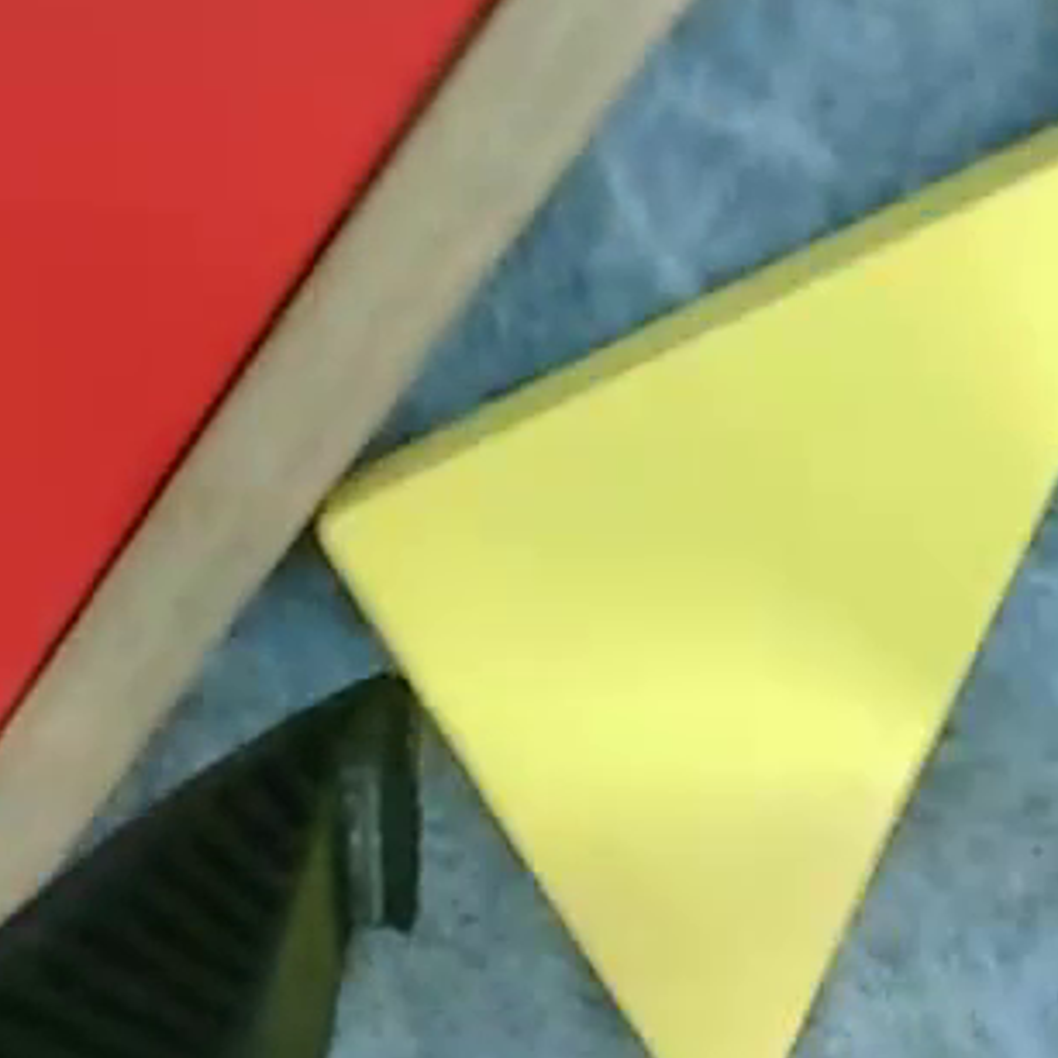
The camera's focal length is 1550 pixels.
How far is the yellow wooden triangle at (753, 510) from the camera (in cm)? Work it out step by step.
Real size ~ 3.7 cm
Edge pixels: (511, 394), (990, 623)
Size in pixels = sqrt((990 - 511)**2 + (623 - 394)**2) = 531 px
Distance from the camera = focal length * real size / size in pixels = 1550 * 3.7 / 531 = 10.8 cm
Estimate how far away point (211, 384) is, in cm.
10.7
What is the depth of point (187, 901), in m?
0.094
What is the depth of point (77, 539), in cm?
11.1
